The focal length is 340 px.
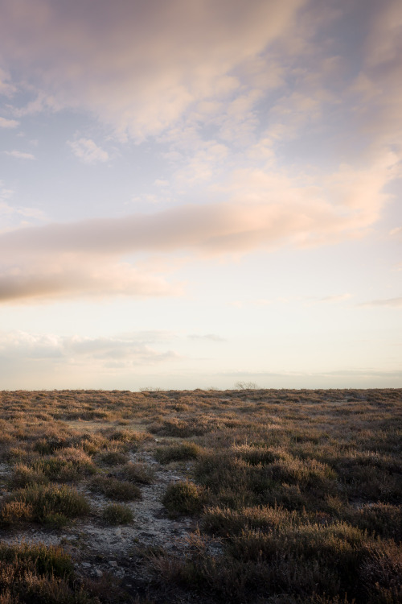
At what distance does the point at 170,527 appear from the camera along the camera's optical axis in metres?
6.24

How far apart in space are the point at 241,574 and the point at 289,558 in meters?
0.71

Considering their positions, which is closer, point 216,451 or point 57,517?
point 57,517

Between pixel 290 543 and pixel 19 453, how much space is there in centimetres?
866

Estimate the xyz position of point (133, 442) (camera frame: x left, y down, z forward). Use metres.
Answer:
(2.52, 5.26, 12.59)

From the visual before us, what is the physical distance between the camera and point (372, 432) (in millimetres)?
13898

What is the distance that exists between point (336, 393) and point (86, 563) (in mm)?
33009

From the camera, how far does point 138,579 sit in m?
4.68

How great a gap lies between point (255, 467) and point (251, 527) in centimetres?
320

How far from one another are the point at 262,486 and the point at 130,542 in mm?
3197

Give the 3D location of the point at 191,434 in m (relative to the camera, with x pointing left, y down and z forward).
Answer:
(0.40, 5.67, 14.40)

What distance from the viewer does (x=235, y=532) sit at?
555 centimetres

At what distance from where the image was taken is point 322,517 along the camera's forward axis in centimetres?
625

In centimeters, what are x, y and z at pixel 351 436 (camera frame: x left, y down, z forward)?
(-594, 531, 1324)

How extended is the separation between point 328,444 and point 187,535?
742 centimetres

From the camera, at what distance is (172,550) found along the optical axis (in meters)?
5.38

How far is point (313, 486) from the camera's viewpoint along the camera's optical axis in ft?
25.7

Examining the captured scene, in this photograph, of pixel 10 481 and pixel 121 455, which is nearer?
pixel 10 481

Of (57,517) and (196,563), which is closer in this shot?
(196,563)

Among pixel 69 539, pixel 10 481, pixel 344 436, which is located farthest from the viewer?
pixel 344 436

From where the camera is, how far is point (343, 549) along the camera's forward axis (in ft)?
15.3

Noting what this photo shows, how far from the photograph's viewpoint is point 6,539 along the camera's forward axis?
5355 millimetres

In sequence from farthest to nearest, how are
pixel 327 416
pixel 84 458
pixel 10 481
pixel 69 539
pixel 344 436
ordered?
pixel 327 416 → pixel 344 436 → pixel 84 458 → pixel 10 481 → pixel 69 539
